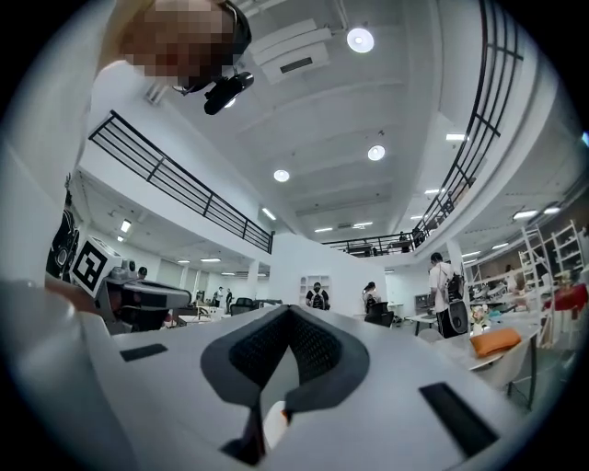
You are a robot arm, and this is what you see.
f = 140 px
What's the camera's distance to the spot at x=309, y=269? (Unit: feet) 15.2 ft
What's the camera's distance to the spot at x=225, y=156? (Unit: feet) 13.3 ft
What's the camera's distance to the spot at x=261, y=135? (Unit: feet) 13.8 ft
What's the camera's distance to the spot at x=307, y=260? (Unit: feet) 15.7 ft
